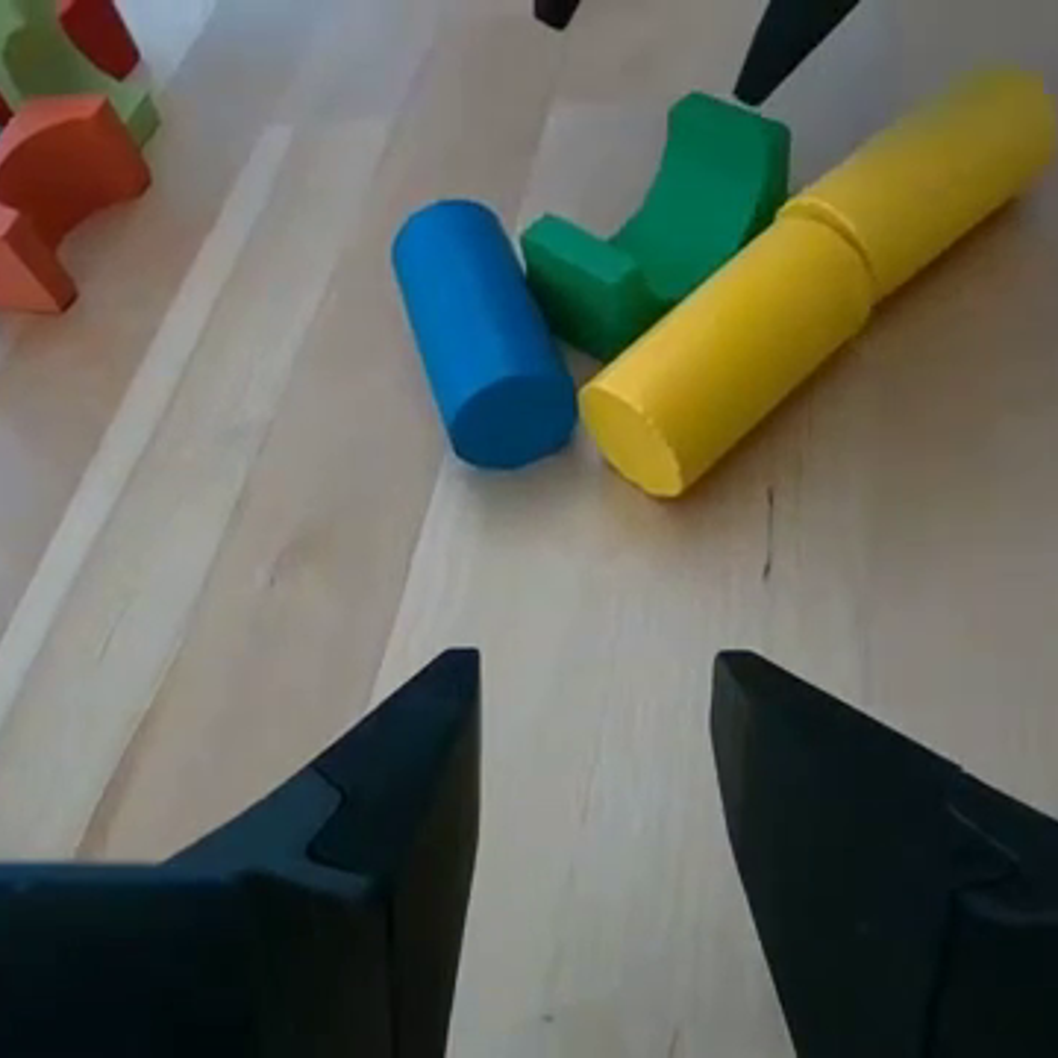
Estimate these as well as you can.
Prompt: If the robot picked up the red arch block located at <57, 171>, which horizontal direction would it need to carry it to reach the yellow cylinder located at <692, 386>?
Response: Right

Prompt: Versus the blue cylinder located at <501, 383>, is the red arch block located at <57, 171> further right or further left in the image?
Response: Left

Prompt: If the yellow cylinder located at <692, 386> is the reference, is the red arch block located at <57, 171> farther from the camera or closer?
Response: Farther

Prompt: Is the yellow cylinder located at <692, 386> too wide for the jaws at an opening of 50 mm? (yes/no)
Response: No

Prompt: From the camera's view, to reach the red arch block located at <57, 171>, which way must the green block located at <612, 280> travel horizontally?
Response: Left

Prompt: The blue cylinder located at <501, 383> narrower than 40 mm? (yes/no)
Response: Yes

